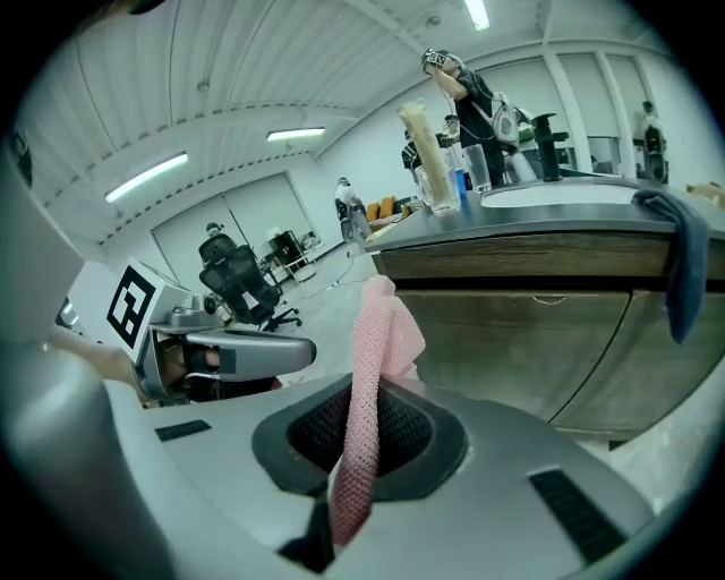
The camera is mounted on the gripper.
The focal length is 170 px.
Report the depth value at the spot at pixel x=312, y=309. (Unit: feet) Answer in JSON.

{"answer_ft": 6.7}

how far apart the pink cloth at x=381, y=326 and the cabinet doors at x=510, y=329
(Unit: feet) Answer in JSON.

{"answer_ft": 0.8}

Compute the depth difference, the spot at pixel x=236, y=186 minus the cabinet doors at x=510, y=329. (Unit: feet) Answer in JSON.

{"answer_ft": 9.2}

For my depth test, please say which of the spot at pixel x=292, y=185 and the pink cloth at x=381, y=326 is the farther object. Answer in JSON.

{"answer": "spot at pixel x=292, y=185"}

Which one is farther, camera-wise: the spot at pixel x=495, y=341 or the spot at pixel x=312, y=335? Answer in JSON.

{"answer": "spot at pixel x=312, y=335"}

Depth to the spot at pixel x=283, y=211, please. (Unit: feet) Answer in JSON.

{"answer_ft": 13.0}

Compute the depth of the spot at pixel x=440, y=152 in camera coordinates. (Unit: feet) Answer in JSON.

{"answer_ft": 0.8}

